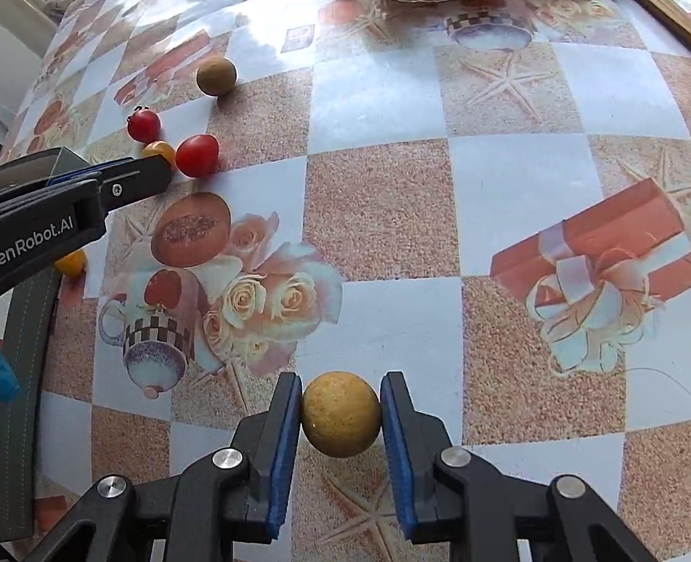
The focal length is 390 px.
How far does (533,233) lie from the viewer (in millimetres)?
139

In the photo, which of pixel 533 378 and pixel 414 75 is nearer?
pixel 533 378

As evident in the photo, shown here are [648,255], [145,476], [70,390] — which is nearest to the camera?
[648,255]

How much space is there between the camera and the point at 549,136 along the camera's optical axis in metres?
0.146

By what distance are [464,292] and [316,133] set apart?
0.103 metres

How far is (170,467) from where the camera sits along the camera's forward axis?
0.514 feet

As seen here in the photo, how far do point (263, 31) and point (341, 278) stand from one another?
0.602 feet

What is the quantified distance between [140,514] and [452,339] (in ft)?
0.379

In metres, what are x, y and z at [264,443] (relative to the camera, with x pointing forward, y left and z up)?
(0.081, 0.018, -0.037)

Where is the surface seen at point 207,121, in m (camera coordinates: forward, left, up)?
(0.205, 0.081, 0.095)

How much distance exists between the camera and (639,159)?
131mm

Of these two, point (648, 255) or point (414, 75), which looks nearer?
point (648, 255)

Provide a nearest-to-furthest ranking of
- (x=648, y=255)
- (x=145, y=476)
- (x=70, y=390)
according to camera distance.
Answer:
(x=648, y=255), (x=145, y=476), (x=70, y=390)

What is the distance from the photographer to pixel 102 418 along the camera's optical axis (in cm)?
17.6

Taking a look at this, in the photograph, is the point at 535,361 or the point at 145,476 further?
the point at 145,476

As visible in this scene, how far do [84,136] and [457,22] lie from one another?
289mm

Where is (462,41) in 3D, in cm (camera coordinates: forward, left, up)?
(17.1, -6.2, 12.8)

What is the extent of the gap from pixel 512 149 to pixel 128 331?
20.9 cm

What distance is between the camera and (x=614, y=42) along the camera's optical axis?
14.6cm

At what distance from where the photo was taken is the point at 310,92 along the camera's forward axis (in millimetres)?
187

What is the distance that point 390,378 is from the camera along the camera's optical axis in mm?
114

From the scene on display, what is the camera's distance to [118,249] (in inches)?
7.89

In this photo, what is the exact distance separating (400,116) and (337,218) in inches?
2.29
